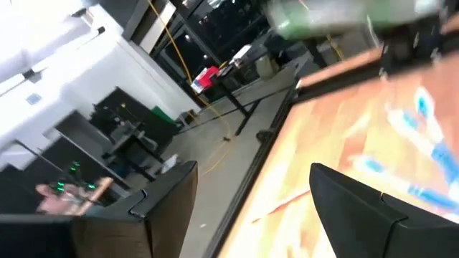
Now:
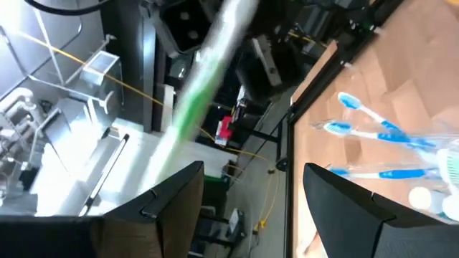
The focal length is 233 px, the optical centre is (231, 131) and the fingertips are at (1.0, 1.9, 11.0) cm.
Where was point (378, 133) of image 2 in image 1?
[434, 146]
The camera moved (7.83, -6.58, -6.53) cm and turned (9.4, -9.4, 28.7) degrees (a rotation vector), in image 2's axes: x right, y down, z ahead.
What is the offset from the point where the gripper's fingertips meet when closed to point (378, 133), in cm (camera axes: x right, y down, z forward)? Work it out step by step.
Match in image 1: (434, 146)
Lens distortion: small
With the camera's turn undone = (434, 146) rotated by (-9.4, 9.4, -28.7) degrees = (496, 62)
Parallax in x = 496 - 378 = 118 px
Pixels from centre = 496 - 231 = 265 px
Depth = (focal length · move right - pixels from centre · move ahead) / parallax = (233 · 7.83 - 265 · (-6.53)) / 118 = (1824.39 - (-1730.45)) / 118 = 3554.84 / 118 = 30.1 cm
Right of the camera ≈ 19.2 cm
Down from the camera ≈ 0.3 cm
Offset = (right, down, depth) - fingertips = (19.2, 0.3, 30.1) - (1.0, 1.9, 11.0) = (18.2, -1.6, 19.1) cm
Is that point where the fingertips would close? no
